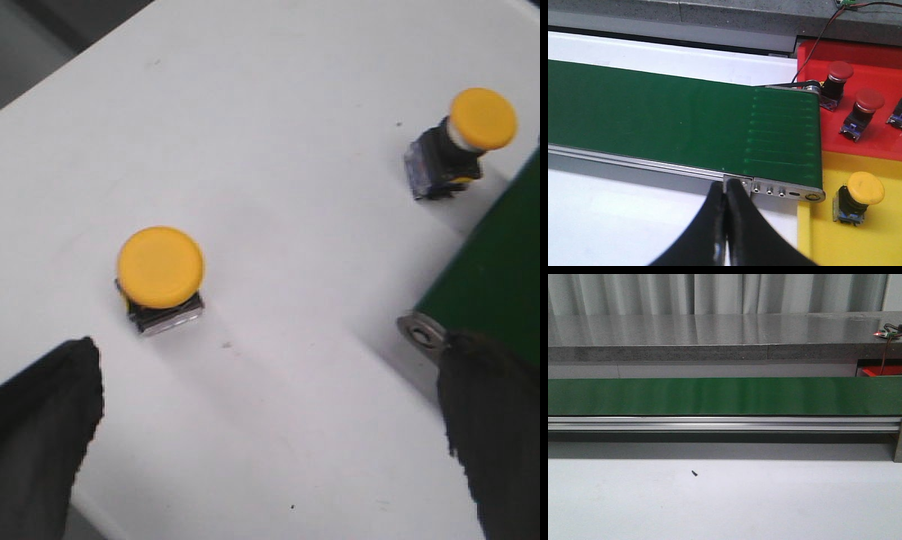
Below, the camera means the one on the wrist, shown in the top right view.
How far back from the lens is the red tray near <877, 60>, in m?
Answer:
0.518 meters
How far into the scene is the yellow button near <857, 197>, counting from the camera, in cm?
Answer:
29.2 centimeters
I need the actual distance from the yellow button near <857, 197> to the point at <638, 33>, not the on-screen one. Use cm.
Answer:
50.9 centimeters
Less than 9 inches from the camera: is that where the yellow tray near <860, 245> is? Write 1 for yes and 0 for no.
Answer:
0
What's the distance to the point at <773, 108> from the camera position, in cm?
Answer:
37.4 centimeters
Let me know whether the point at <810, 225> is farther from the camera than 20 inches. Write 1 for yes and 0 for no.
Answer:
0
